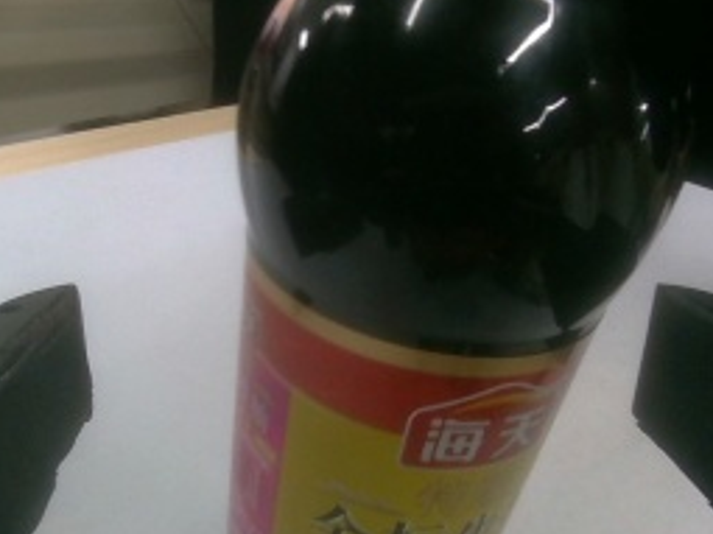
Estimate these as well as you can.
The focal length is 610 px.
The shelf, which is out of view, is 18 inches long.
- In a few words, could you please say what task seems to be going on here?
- Reaching to grasp a bottle
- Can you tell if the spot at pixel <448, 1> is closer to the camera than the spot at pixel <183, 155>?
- Yes.
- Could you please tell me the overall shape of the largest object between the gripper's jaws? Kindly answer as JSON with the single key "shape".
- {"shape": "cylindrical with a rounded upper part"}
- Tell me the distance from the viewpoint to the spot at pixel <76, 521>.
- 7.5 inches.
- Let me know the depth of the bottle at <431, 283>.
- 3.0 inches.
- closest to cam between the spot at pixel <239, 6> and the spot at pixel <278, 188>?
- The spot at pixel <278, 188>.
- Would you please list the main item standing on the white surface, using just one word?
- Bottle
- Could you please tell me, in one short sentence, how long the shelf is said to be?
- The shelf is 18 inches long.
